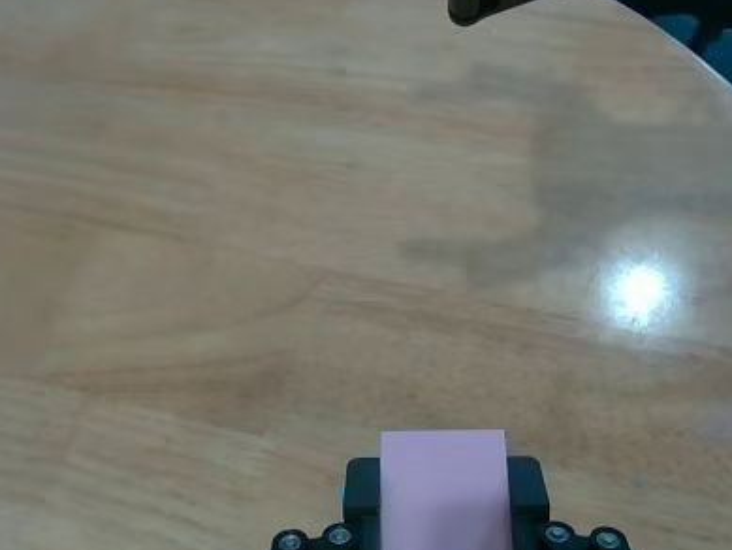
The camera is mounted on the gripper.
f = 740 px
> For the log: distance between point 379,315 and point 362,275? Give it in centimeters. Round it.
~2 centimeters
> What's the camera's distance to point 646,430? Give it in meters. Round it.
It's 0.26 meters away.
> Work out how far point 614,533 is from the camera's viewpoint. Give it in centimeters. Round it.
Estimated at 14 centimeters.
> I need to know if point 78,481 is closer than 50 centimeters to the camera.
Yes
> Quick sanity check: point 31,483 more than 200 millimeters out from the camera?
Yes
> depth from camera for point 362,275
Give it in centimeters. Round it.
I'd say 31 centimeters.
